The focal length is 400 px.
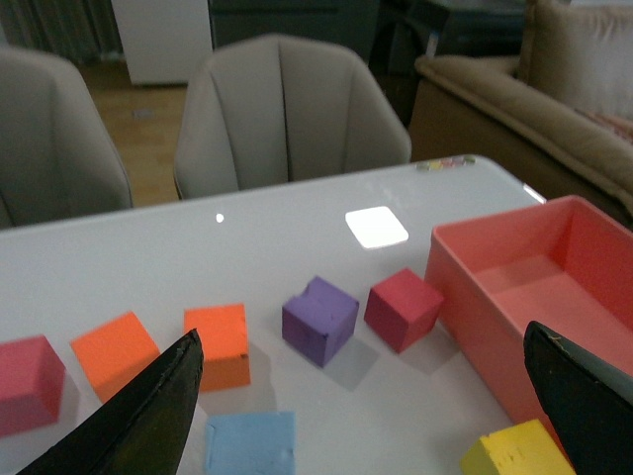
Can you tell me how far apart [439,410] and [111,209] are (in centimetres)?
60.0

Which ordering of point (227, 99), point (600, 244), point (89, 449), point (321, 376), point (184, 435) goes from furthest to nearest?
point (227, 99)
point (600, 244)
point (321, 376)
point (184, 435)
point (89, 449)

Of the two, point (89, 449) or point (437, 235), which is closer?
point (89, 449)

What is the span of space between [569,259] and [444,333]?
240 mm

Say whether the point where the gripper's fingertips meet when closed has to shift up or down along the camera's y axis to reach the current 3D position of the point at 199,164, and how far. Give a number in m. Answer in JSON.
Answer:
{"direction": "up", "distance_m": 0.165}

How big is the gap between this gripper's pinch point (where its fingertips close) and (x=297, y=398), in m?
0.332

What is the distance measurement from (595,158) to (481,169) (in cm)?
48.2

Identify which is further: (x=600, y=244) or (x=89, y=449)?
(x=600, y=244)

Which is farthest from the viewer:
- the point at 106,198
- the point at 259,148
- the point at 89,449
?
the point at 259,148

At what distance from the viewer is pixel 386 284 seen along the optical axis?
0.448 metres

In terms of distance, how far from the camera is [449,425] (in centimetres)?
39.8

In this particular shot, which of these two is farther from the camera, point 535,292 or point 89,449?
point 535,292

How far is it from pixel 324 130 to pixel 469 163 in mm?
313

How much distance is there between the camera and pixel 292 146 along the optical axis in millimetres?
879

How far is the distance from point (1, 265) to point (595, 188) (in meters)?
1.284

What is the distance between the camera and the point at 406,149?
33.18 inches

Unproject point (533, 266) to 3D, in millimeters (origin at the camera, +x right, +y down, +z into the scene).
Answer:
(318, 34, 576)

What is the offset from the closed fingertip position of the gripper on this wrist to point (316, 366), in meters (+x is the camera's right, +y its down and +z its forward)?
(-0.010, 0.113, 0.329)

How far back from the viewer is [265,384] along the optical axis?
0.411 metres

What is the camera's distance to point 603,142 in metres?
1.045

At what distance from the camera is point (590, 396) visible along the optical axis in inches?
3.04

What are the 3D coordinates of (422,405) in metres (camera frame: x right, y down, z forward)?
(0.111, 0.169, 0.411)

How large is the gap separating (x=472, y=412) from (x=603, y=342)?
0.213 meters

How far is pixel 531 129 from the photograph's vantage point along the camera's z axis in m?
1.229

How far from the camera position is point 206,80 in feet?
2.442

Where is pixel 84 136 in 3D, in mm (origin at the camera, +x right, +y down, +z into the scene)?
(-386, -178, 650)

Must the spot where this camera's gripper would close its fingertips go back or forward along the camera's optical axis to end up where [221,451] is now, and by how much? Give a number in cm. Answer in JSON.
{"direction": "forward", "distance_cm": 16.1}
